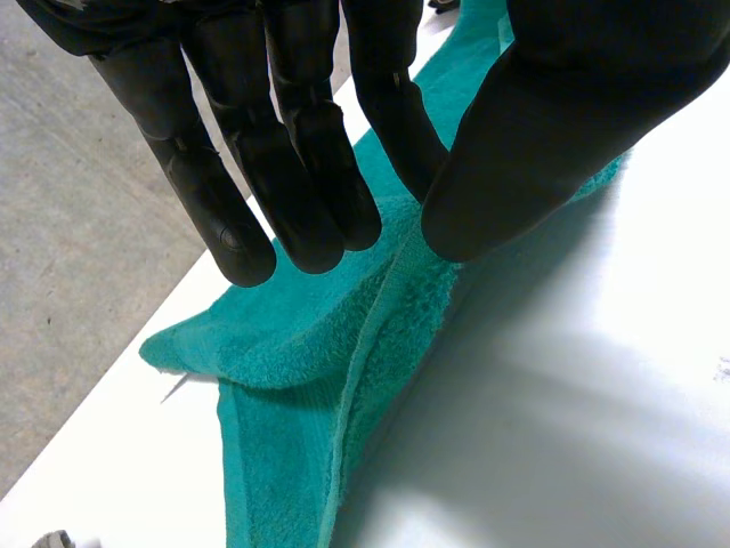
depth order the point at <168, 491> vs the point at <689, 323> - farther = point at <168, 491>
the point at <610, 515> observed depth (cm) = 14.3
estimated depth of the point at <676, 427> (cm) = 14.6
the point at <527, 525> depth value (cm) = 15.4
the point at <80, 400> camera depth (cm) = 61.6
